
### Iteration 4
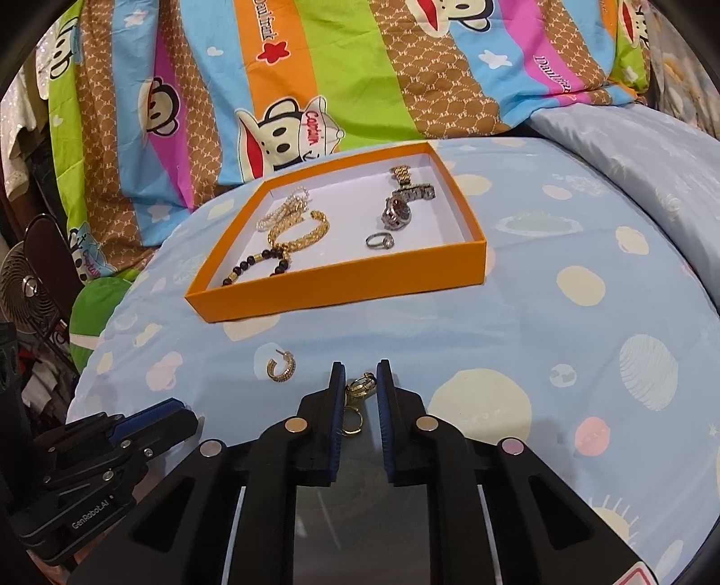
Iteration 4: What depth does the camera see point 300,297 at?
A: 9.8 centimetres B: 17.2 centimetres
B: 17.2 centimetres
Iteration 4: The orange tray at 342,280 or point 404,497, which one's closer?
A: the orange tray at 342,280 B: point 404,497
B: point 404,497

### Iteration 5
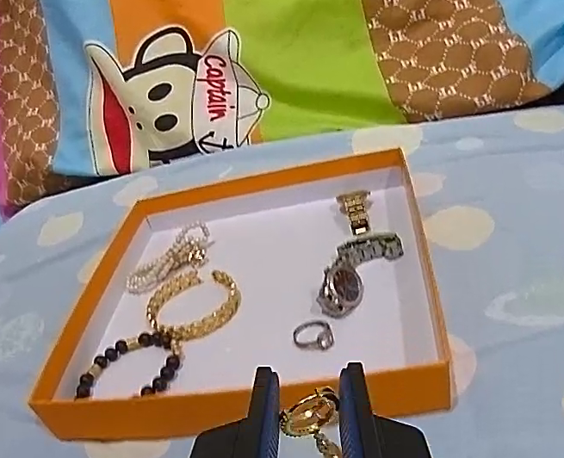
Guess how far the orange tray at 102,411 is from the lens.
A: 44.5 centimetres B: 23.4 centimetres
B: 23.4 centimetres
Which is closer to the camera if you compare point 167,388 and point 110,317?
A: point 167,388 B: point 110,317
A: point 167,388
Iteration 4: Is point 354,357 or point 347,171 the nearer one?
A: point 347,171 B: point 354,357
B: point 354,357

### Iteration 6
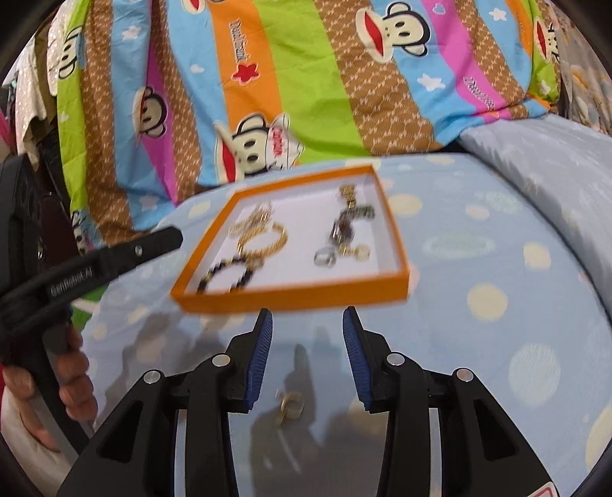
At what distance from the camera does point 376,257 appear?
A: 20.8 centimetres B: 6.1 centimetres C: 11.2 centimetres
A: 20.8 centimetres
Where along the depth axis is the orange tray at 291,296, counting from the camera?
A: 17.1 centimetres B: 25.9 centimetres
A: 17.1 centimetres
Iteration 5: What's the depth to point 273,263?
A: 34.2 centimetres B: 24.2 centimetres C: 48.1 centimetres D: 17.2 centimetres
A: 34.2 centimetres
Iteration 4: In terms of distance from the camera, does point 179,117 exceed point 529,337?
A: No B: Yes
B: Yes
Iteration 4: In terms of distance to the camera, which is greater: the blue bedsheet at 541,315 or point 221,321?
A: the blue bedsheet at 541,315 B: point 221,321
B: point 221,321
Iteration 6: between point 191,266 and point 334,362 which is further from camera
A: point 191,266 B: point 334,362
A: point 191,266
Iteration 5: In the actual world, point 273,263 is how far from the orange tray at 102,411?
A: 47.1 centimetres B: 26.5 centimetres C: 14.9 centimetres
C: 14.9 centimetres
